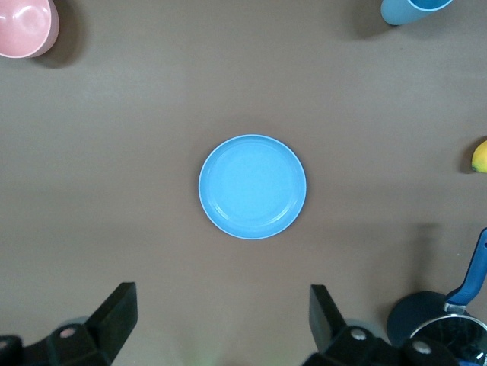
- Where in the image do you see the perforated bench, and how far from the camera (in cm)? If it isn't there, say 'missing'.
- missing
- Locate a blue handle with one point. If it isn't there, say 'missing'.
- (x=471, y=283)
